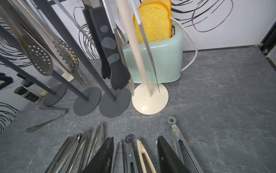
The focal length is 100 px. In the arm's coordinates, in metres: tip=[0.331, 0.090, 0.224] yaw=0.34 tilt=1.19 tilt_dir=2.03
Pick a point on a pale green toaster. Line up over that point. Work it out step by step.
Pale green toaster: at (164, 59)
Spot straight below the gripper: (158, 162)
Offset right in the picture ≈ 0.064 m
Offset up in the picture ≈ 0.229 m
Picture right, in the arm's axes = (cos(yaw), sin(yaw)) = (cos(0.34), sin(0.34)) = (0.943, 0.333)
Picture up, in the arm's axes = (-sin(yaw), cos(yaw)) = (-0.333, 0.943)
Move = offset right × picture right + offset up × picture up = 0.064 × (0.943, 0.333) + 0.229 × (-0.333, 0.943) = (-0.016, 0.237) m
New position = tip + move = (0.331, 0.090) + (-0.016, 0.237) = (0.315, 0.327) m
Length of the move = √((-0.016)² + 0.237²) = 0.238 m
Already lined up (within 0.02 m)? 0.238 ≥ 0.02, so no
